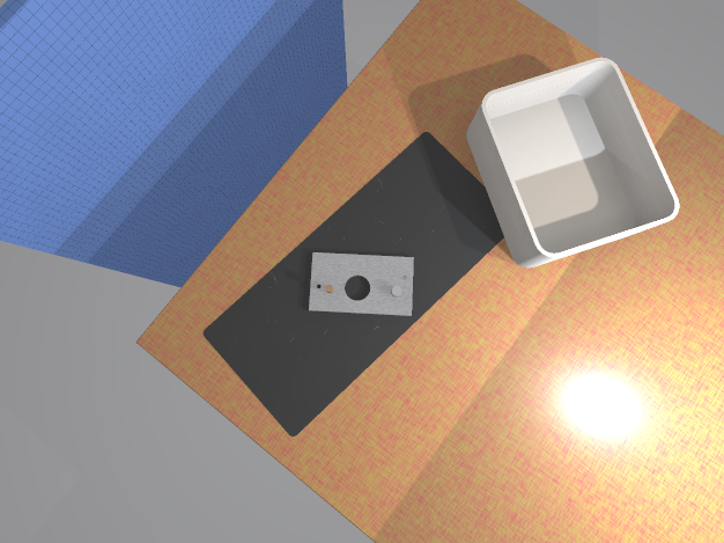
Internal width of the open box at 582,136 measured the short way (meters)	0.204
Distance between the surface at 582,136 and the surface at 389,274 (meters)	0.401
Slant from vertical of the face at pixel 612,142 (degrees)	0
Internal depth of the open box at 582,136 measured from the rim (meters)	0.084
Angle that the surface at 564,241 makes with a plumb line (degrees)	90
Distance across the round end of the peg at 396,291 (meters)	0.016
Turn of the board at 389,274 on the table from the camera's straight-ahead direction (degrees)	87
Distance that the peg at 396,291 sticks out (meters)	0.016
